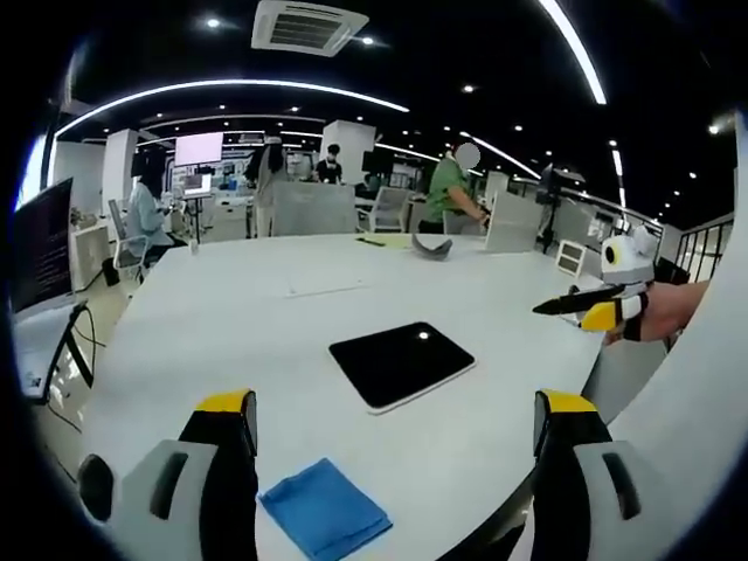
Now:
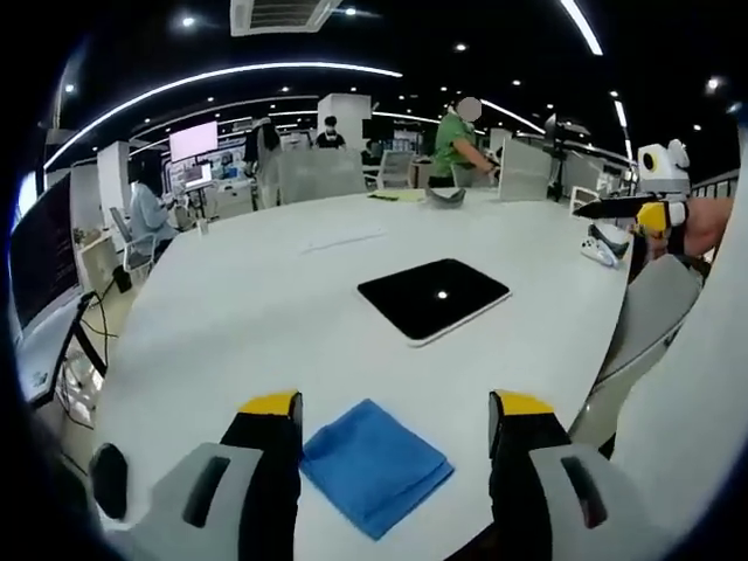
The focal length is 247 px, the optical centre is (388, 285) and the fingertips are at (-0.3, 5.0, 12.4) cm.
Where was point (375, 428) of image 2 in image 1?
[330, 484]
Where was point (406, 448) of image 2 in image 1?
[353, 503]
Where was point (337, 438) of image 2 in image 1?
[296, 488]
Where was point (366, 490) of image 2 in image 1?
[317, 531]
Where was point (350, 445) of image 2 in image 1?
[307, 494]
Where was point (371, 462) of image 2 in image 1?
[323, 510]
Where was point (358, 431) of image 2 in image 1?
[315, 485]
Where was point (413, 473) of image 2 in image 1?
[357, 523]
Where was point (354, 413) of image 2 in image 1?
[313, 469]
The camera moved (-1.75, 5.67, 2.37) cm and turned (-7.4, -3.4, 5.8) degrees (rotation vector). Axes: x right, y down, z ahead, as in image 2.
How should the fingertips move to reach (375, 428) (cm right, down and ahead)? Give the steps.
Match in image 1: (330, 484)
Lens distortion: too large to triangulate
Depth by eye ≈ 18.7 cm
Right of the camera ≈ -1.1 cm
Down from the camera ≈ 12.2 cm
From the fingertips = (right, down, depth) − fingertips = (-1.1, 12.2, 18.7) − (-0.3, 5.0, 12.4) = (-0.8, 7.2, 6.3) cm
Between the fingers? no
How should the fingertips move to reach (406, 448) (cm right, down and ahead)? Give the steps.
Match in image 1: (353, 503)
Lens distortion: too large to triangulate
Depth by eye ≈ 17.2 cm
Right of the camera ≈ 1.5 cm
Down from the camera ≈ 13.4 cm
From the fingertips = (right, down, depth) − fingertips = (1.5, 13.4, 17.2) − (-0.3, 5.0, 12.4) = (1.8, 8.4, 4.8) cm
Between the fingers? no
